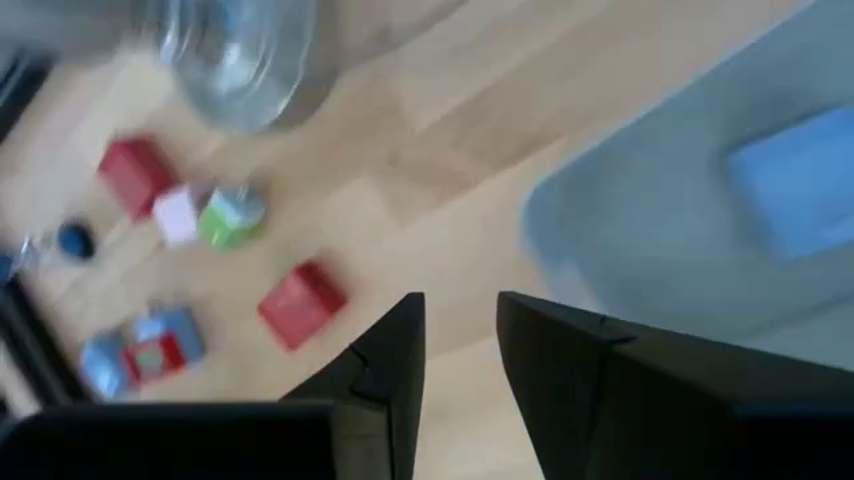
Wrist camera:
Query: If the camera stays put, does the pink block at 179,204 need to go right or left to end up horizontally centred?
Result: right
Query: With respect to the picture, does the red plug-in charger block at 303,302 head down or up to reach the pink block at 179,204?
Result: up
Query: Hey, can you tell me if the red plug-in charger block at 303,302 is narrower than 5 inches? Write 1 for yes and 0 for no.
Result: 1
